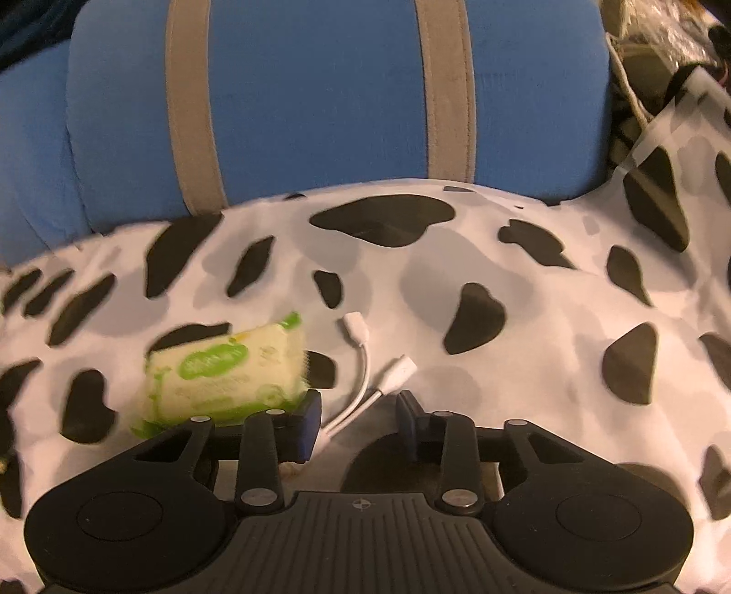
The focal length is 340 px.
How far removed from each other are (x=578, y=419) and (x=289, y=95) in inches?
11.48

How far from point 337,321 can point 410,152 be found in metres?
0.160

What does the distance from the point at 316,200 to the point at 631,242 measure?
10.92 inches

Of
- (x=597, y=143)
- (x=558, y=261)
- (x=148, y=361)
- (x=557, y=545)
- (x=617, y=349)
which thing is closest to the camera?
(x=557, y=545)

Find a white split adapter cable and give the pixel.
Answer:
[366,366]

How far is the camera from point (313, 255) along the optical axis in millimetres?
232

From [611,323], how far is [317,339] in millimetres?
175

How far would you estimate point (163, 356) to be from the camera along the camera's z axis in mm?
180

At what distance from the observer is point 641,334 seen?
0.157 meters

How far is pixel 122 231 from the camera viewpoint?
0.287 meters

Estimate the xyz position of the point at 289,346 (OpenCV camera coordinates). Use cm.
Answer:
(-3.8, 1.5, 18.3)

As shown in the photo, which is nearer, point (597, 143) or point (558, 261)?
point (558, 261)

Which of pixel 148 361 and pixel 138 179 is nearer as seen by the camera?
pixel 148 361

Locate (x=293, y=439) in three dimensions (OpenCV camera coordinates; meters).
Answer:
(-0.018, 0.033, 0.089)

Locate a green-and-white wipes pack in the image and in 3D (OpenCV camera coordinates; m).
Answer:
[224, 379], at (-0.070, 0.032, 0.166)

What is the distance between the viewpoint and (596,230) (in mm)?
247

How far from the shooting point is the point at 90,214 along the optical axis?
0.292m

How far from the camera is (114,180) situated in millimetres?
263

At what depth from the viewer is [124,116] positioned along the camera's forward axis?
0.225m
